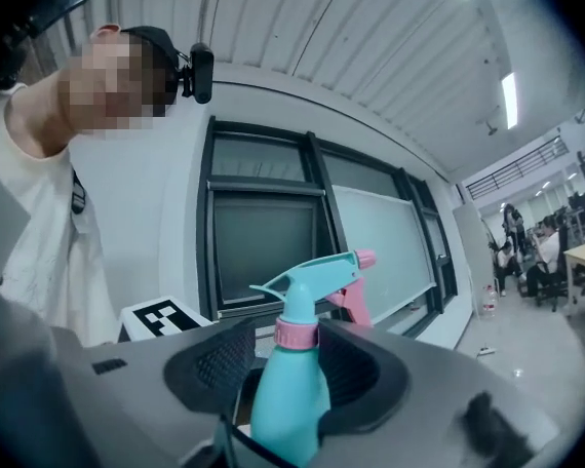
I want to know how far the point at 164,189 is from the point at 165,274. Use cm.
35.1 cm
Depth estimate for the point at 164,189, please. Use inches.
20.3 in
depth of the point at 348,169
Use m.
1.735 m
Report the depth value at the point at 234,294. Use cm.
99.1 cm
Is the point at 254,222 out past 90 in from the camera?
no
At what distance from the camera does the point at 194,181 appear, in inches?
27.3 in
